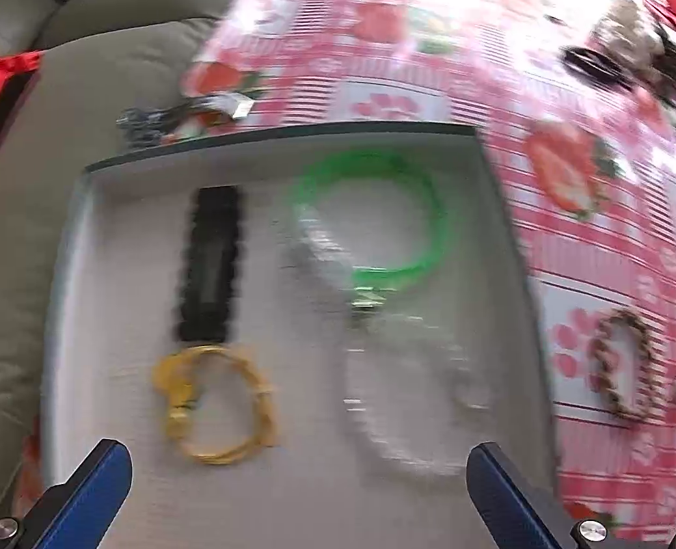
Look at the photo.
How far apart, point to point, are the surface at (425, 313) and the surface at (304, 8)? -> 11.4 inches
Can you measure the surface at (95, 425) to the surface at (56, 403)? -> 1.1 inches
What's the z-distance of the surface at (304, 8) from the camera? -> 11.9 inches
Find the depth of the surface at (95, 425). -> 6.2 inches
What's the distance from my viewpoint to the surface at (280, 331)? -> 7.0 inches
the camera and the surface at (144, 410) less than 8 inches apart? -> Yes
